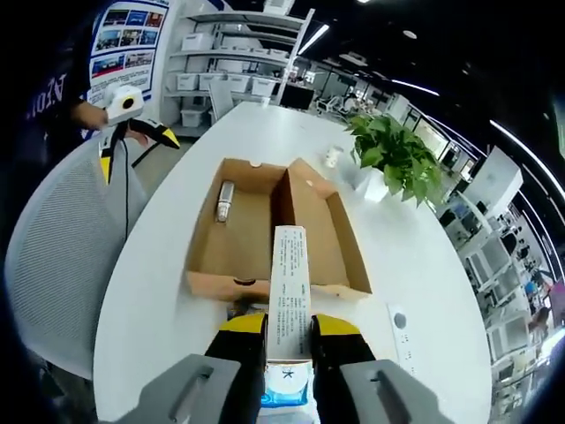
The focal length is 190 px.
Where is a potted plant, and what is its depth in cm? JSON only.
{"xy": [395, 159], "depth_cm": 47.1}
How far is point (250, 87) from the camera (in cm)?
177.6
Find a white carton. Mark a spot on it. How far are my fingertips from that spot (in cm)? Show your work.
Where the fingertips would meet: at (306, 304), depth ≈ 12.8 cm
White carton: at (289, 296), depth ≈ 11.4 cm
Forward = object depth - fingertip depth = 11.4 - 12.8 = -1.4 cm
Right of the fingertips ≈ -1.2 cm
Down from the fingertips ≈ -1.2 cm
Total distance = √(forward² + right² + down²) = √((-1.4)² + (-1.2)² + (-1.2)²) = 2.2 cm
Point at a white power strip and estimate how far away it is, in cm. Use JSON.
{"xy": [399, 320], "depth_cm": 33.1}
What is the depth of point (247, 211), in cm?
41.6
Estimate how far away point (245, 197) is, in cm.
44.6
